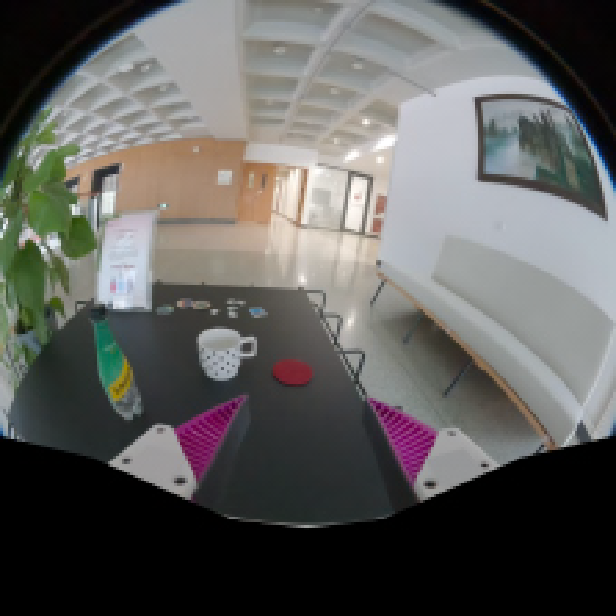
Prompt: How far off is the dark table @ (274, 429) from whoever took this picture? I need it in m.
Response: 0.374 m

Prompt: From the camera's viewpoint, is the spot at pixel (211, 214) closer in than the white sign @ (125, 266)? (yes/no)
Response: no

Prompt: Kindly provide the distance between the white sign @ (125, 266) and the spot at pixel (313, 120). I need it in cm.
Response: 569.5 cm

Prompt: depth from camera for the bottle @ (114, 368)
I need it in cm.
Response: 26.0 cm

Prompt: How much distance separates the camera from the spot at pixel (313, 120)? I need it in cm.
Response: 434.9 cm

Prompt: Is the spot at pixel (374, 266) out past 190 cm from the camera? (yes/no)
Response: yes

